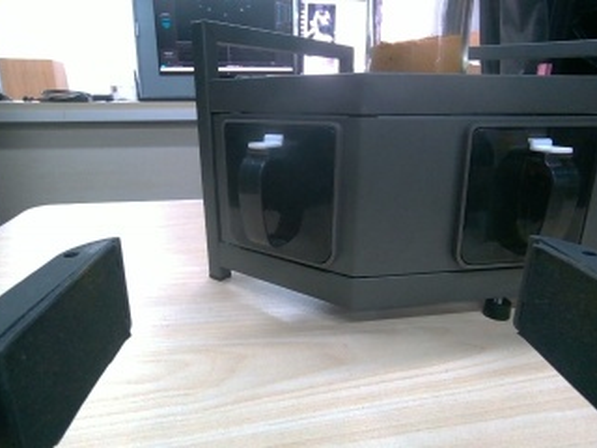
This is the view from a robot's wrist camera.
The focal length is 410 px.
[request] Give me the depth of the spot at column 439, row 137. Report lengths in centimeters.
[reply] 19.1 cm
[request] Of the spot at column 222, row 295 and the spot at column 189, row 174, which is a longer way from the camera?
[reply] The spot at column 189, row 174
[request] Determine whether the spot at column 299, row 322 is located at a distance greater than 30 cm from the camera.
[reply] No
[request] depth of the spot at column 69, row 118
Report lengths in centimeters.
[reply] 138.8 cm
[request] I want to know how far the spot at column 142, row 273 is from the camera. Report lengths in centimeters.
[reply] 27.4 cm
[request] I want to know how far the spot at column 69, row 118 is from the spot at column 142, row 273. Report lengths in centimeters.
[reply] 137.9 cm
